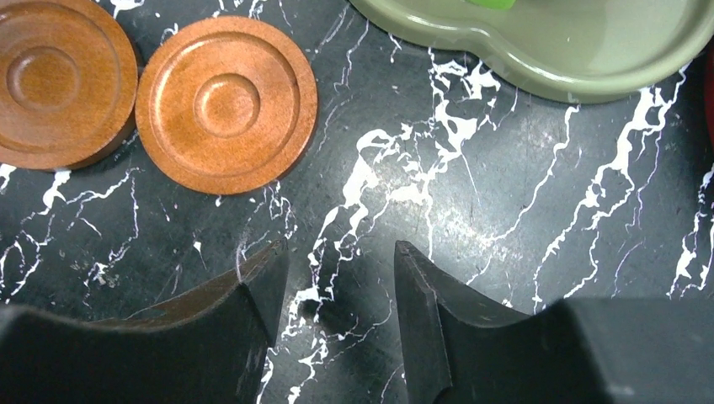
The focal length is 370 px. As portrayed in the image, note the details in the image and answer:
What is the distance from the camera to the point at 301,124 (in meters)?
0.216

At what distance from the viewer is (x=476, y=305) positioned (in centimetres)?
8.0

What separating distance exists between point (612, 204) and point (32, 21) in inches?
14.57

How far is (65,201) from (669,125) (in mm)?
376

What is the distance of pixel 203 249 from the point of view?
0.723 ft

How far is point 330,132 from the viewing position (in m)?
0.225

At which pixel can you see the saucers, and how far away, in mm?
(226, 101), 221 mm

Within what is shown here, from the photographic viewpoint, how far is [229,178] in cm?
21.3

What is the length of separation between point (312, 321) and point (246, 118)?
0.129 meters

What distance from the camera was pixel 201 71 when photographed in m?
0.220

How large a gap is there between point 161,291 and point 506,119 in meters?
0.235

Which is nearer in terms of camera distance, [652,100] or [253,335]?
[253,335]

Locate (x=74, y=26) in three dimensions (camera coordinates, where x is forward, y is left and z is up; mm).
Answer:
(223, 175, 111)

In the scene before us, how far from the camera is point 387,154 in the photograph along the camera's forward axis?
22.3 centimetres

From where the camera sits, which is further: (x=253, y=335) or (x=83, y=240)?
(x=83, y=240)

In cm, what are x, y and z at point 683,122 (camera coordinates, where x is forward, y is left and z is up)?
(22.1, -19.9, 5.1)

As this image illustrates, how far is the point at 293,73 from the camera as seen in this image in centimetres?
21.9
